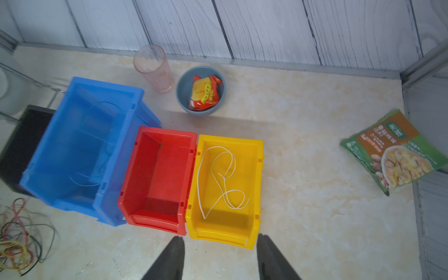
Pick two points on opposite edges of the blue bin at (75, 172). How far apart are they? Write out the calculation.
Physical size ≈ 24.4 cm
Opposite edges: (69, 210), (115, 84)
Size in the image = √((115 - 69)² + (210 - 84)²) = 134 px
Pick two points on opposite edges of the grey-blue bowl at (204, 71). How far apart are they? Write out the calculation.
Physical size ≈ 11.3 cm
Opposite edges: (178, 82), (223, 99)
Size in the image = √((223 - 178)² + (99 - 82)²) = 48 px
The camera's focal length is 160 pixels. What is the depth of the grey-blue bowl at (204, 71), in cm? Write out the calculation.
Distance = focal length × physical size / size in the image = 160 × 11.3 / 48 = 37.7 cm
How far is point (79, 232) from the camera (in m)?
0.348
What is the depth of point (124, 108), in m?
0.355
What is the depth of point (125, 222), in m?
0.311
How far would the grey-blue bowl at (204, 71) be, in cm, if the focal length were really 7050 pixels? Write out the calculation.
Distance = focal length × physical size / size in the image = 7050 × 11.3 / 48 = 1659.7 cm
